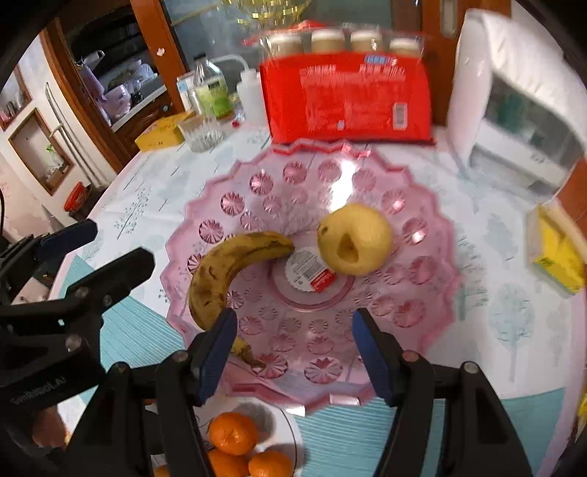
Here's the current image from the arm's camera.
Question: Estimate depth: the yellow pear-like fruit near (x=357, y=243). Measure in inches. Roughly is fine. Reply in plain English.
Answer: The yellow pear-like fruit near (x=357, y=243) lies at roughly 7 in from the camera.

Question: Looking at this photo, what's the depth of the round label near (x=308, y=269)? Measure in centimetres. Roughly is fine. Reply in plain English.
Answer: The distance between the lens and the round label near (x=308, y=269) is 24 cm.

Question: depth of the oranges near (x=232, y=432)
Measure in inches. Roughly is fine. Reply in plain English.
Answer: The oranges near (x=232, y=432) appears at a camera distance of 6 in.

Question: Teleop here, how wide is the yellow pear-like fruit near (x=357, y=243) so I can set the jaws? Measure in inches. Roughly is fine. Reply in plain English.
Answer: The width of the yellow pear-like fruit near (x=357, y=243) is 3 in.

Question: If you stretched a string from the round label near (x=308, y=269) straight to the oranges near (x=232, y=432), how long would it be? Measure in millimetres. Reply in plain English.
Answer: Straight-line distance, the round label near (x=308, y=269) to the oranges near (x=232, y=432): 182 mm.

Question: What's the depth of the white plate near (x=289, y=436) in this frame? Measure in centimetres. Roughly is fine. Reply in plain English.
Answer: In camera coordinates, the white plate near (x=289, y=436) has a depth of 16 cm.

